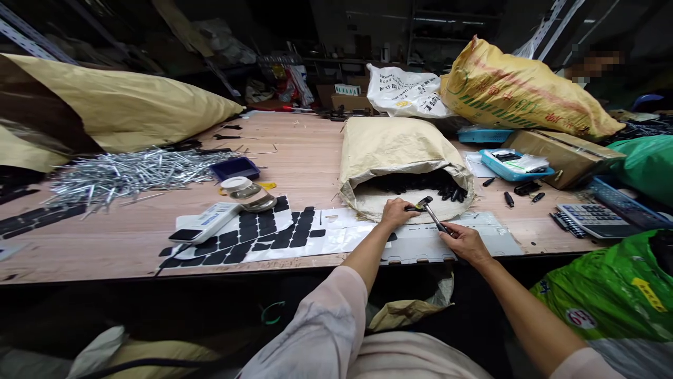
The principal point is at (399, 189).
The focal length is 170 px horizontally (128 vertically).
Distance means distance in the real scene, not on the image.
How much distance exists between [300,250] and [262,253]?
0.084 meters

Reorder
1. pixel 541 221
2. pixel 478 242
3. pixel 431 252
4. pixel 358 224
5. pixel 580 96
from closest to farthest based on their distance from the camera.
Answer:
pixel 478 242 < pixel 431 252 < pixel 358 224 < pixel 541 221 < pixel 580 96

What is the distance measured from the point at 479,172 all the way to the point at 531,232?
1.056 feet

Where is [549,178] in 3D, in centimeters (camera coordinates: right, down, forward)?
(59.6, -5.6, 66.6)

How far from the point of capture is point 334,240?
0.429 metres

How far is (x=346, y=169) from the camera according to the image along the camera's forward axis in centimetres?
53.3

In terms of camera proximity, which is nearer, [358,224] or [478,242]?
[478,242]

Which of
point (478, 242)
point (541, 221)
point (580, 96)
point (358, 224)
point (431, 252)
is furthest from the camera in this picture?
point (580, 96)

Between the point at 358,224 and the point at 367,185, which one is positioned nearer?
the point at 358,224

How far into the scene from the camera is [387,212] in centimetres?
43.9

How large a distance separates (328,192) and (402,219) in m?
0.290

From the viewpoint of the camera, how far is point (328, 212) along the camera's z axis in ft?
1.623

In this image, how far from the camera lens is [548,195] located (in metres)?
0.621

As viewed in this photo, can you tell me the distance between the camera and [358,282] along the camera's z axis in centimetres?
26.6

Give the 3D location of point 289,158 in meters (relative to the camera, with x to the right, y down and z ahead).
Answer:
(-0.457, -0.172, 0.698)

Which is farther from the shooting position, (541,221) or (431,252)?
(541,221)

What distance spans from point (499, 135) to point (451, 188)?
1.394ft

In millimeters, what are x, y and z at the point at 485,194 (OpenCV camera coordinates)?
(305, 26, 594)

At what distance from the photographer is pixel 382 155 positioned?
1.863ft

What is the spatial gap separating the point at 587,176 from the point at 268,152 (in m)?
1.229

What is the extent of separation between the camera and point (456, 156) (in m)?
0.607

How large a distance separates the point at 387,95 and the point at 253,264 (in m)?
1.129

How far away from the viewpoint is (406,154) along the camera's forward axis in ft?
1.943
